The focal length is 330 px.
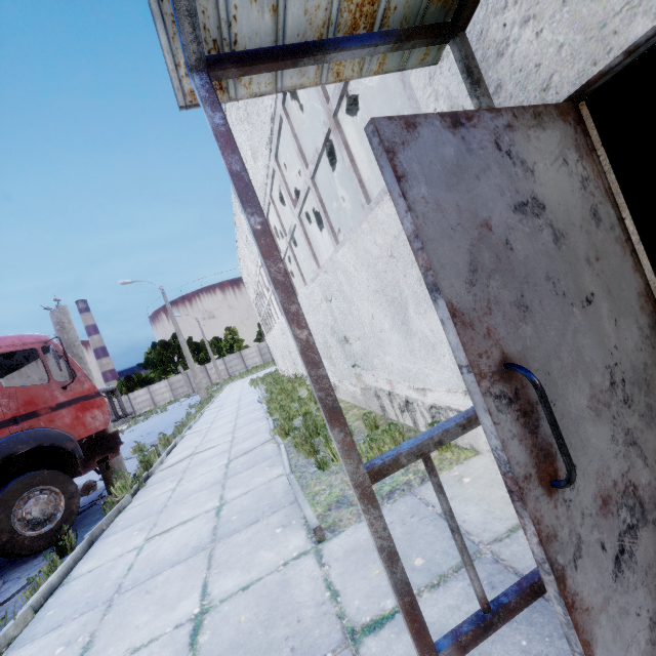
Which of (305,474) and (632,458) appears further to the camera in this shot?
(305,474)

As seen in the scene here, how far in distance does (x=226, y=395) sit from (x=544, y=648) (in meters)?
24.2

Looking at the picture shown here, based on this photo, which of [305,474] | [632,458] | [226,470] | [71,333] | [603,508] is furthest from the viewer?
[71,333]

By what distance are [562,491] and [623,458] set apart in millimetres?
381

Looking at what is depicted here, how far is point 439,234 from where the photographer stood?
105 cm

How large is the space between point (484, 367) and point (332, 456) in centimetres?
353

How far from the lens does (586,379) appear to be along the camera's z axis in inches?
48.4

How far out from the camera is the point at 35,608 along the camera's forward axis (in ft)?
11.7

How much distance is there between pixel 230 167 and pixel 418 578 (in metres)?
2.61

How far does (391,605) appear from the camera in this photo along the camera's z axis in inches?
79.0

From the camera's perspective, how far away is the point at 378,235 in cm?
355

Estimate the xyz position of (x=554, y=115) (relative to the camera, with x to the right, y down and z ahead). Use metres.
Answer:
(0.99, -0.93, 1.43)

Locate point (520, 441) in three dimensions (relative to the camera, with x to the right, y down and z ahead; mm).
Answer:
(613, 361, 1047)

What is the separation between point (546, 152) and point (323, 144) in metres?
3.27

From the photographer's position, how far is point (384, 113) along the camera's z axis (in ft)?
31.6

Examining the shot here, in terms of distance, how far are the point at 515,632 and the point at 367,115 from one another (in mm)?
10888

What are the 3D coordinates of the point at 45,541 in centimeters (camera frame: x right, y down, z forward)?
(-466, 353, 542)

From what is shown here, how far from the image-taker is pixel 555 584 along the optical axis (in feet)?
3.34

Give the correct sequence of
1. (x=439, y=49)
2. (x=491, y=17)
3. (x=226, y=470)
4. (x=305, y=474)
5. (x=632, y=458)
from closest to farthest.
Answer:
1. (x=632, y=458)
2. (x=491, y=17)
3. (x=439, y=49)
4. (x=305, y=474)
5. (x=226, y=470)

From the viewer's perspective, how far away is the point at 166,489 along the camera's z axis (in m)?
6.28

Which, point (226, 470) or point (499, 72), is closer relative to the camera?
point (499, 72)

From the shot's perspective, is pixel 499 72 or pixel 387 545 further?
pixel 499 72

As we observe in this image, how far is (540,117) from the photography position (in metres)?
1.39
